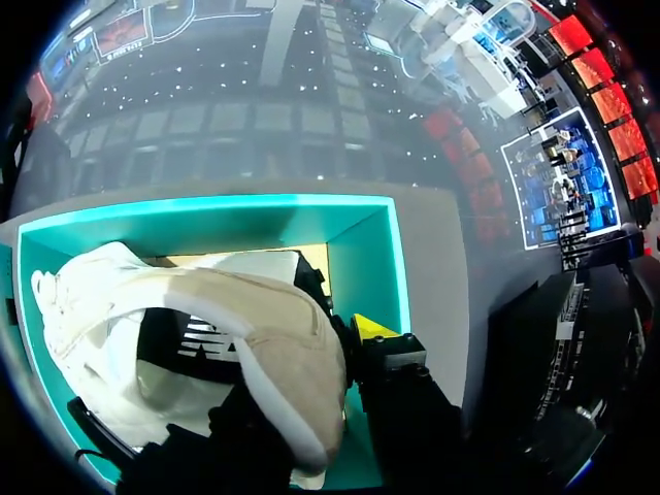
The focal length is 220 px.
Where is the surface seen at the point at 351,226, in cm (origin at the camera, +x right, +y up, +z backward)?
(1.4, 1.0, -19.2)

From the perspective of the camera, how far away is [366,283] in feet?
0.575

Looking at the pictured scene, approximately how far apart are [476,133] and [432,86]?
0.635 feet

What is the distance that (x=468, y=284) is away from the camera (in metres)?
0.367

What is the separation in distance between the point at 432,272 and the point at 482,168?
35.9 centimetres

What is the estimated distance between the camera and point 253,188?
250 millimetres

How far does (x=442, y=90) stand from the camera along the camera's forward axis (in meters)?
0.484

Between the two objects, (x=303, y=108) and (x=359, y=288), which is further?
(x=303, y=108)

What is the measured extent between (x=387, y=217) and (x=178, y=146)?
0.922 feet

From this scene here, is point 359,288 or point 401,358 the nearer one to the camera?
point 401,358

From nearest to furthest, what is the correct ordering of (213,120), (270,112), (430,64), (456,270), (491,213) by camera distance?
(213,120)
(270,112)
(456,270)
(491,213)
(430,64)

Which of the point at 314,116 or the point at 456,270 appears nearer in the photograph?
the point at 314,116

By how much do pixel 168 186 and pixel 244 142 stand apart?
11.8cm

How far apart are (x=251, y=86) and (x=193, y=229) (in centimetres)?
28.2

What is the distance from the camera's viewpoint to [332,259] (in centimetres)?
24.6

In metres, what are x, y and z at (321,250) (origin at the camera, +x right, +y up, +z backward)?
(-0.016, -0.015, -0.260)

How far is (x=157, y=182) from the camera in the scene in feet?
0.679

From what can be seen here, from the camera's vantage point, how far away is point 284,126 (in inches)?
11.12

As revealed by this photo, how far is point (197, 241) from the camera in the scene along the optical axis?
0.536 ft

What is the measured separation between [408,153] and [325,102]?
17.2cm

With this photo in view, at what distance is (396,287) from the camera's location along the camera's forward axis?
13.7cm

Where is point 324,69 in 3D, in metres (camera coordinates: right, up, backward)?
(-0.020, 0.325, -0.332)

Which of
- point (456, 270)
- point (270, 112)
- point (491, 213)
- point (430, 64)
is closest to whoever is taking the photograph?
point (270, 112)
